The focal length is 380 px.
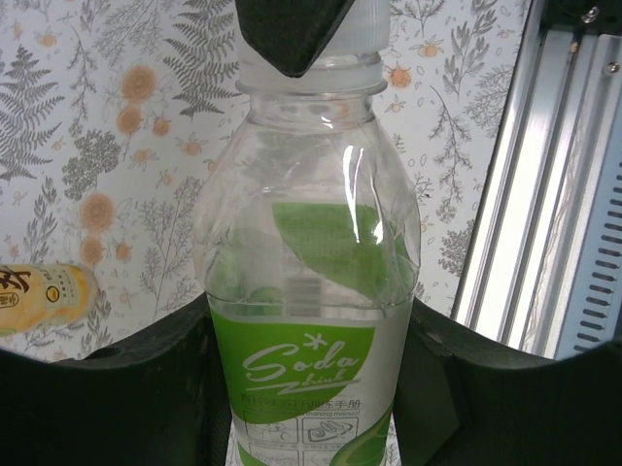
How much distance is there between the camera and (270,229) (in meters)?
0.082

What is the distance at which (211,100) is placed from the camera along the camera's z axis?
39.7cm

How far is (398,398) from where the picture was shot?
0.104m

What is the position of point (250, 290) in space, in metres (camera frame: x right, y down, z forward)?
(-0.013, 0.013, 0.086)

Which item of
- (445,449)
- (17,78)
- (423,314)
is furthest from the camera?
(17,78)

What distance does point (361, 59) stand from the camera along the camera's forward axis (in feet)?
0.263

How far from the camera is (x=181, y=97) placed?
402 millimetres

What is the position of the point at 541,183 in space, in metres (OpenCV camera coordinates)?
(0.213, -0.046, 0.342)

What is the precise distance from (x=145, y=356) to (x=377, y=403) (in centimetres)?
6.2

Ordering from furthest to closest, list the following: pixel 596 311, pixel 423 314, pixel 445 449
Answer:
pixel 596 311, pixel 423 314, pixel 445 449

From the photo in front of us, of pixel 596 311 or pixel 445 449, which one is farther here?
pixel 596 311

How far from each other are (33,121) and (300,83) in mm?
479

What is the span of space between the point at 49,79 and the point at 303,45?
1.613 ft

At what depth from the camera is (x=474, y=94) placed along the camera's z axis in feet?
1.165

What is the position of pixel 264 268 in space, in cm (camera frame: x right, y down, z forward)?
(-0.9, 0.8, 8.4)

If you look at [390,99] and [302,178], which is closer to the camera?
[302,178]

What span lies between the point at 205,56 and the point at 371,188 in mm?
383

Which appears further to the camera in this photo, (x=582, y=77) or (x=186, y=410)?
(x=582, y=77)

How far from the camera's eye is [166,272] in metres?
0.395

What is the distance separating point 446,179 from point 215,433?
31.5 centimetres

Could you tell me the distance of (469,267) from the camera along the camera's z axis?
34.8 cm

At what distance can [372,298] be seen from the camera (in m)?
0.086

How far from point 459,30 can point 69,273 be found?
44.7 cm
